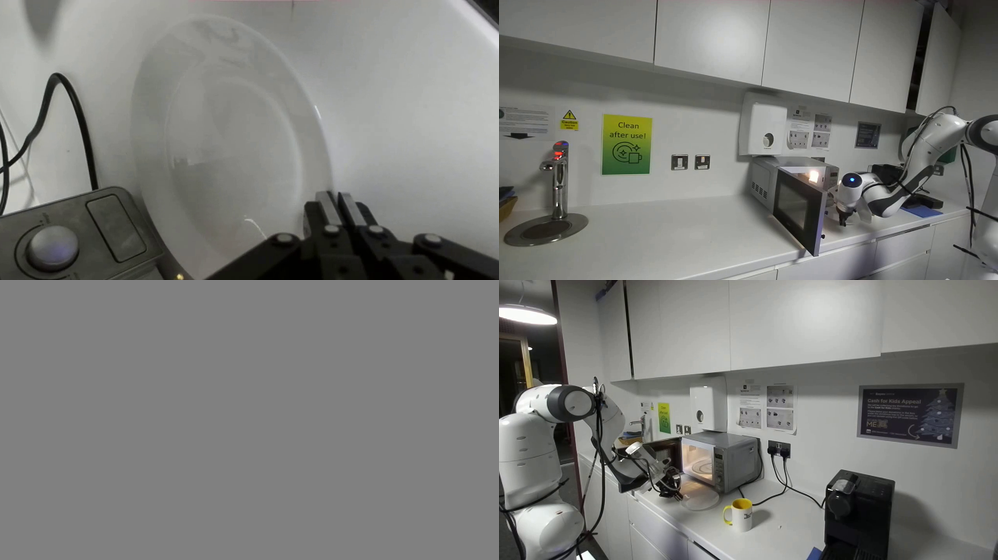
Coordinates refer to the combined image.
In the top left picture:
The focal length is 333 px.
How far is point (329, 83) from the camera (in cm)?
17.0
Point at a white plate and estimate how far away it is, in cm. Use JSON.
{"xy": [234, 146], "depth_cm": 22.5}
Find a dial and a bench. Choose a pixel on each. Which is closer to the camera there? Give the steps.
Dial: pixel (53, 249), depth ≈ 23.6 cm
Bench: pixel (423, 121), depth ≈ 14.7 cm
Comparison: 14.7 < 23.6
Closer: bench
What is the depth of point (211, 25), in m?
0.202
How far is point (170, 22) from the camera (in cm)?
23.6
